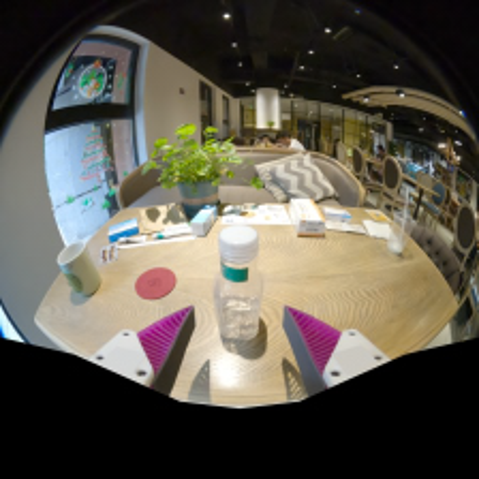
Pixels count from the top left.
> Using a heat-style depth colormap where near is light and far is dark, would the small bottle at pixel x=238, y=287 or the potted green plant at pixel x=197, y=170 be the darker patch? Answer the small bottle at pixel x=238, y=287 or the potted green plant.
The potted green plant.
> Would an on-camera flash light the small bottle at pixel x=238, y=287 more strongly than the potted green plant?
Yes.
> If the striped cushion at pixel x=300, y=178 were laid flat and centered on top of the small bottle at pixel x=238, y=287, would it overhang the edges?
Yes.
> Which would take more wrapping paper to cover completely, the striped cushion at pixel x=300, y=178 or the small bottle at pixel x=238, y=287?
The striped cushion.
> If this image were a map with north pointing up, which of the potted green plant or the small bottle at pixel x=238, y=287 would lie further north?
The potted green plant.
